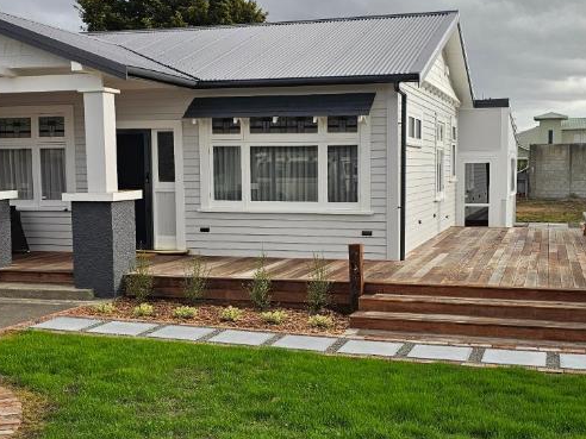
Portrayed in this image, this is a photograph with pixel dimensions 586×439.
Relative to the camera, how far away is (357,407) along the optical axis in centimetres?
500

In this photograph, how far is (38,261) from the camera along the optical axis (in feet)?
36.1

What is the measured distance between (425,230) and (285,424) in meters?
8.64

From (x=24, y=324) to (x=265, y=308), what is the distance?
2.63 metres

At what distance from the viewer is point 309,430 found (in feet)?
15.1

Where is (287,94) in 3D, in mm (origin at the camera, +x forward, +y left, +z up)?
(10895, 74, 1786)

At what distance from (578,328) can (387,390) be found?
2798mm

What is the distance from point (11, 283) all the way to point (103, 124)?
2550 millimetres

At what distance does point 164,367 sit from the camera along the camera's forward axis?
614cm

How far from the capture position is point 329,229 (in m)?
11.0

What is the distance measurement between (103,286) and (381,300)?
3.57 meters

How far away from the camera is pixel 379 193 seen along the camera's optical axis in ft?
35.0

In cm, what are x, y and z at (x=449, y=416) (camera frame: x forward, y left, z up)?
(478, -99, -125)

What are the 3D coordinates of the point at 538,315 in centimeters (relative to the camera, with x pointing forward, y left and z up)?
(770, -251, -98)

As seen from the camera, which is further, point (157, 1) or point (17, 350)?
point (157, 1)

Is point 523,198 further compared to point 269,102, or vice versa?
point 523,198

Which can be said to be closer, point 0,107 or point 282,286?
point 282,286

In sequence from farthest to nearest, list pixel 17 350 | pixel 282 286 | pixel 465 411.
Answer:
1. pixel 282 286
2. pixel 17 350
3. pixel 465 411

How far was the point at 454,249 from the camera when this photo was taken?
12081 mm

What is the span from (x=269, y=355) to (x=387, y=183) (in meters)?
4.66

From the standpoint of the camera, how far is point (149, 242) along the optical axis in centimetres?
1185

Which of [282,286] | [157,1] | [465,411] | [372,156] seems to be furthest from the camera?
[157,1]

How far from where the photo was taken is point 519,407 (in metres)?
4.96
